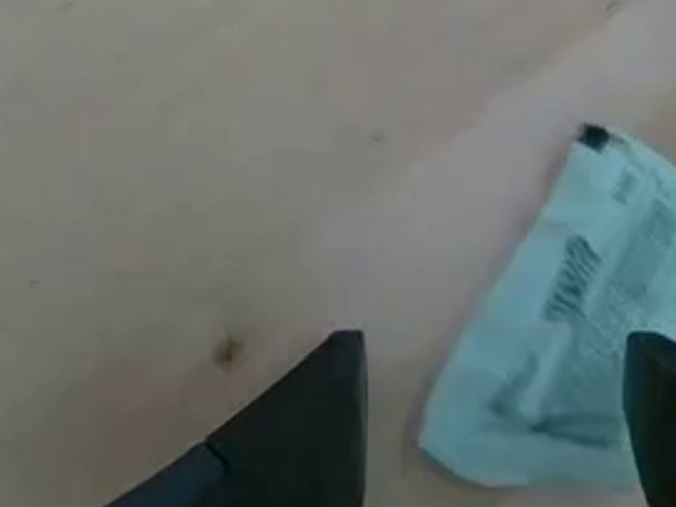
I'd like to know which is nearer the camera: the spot at (150, 503) or the spot at (669, 483).
Answer: the spot at (150, 503)
At what distance from the camera does the spot at (560, 167) appear?
Answer: 90 millimeters
Is the spot at (319, 319) at less than 200 millimeters from the camera? Return a boolean.
Answer: true
What's the depth to the spot at (364, 214)?
Answer: 84 millimeters
Give the depth of the spot at (354, 254) relative to the camera.
Answer: 84 millimeters
Please tell me the depth of the spot at (192, 98) as seen from the camera.
Answer: 80 millimeters
